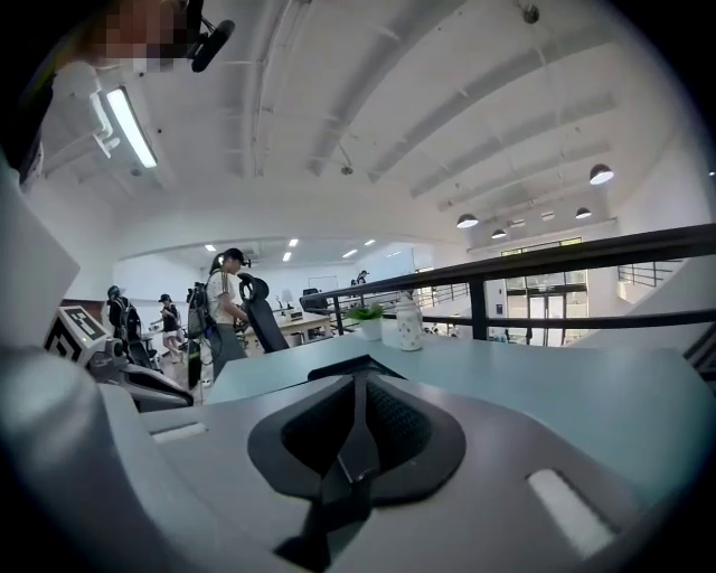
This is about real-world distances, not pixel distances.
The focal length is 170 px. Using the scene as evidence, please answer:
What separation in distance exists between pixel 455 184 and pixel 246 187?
489.5cm

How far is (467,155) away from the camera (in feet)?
9.439

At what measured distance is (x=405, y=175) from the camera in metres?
3.674

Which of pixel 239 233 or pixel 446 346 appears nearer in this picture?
pixel 446 346

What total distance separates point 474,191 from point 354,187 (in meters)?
3.352

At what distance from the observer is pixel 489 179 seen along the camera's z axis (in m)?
3.357

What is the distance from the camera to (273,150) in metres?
2.232

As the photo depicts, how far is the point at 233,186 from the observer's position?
7.688 ft

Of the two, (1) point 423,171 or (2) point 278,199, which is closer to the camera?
(2) point 278,199

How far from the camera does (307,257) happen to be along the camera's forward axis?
5.306 meters

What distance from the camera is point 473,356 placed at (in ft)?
1.332

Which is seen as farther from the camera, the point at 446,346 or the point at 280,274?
the point at 280,274

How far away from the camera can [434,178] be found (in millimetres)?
3727

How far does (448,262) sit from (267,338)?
5830 mm

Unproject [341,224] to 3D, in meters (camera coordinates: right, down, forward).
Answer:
(-0.351, -1.389, 3.441)

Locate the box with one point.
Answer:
(348, 365)

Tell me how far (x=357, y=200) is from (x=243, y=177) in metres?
2.408

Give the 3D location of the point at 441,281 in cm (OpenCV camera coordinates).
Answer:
(37.6, -3.8, 72.1)
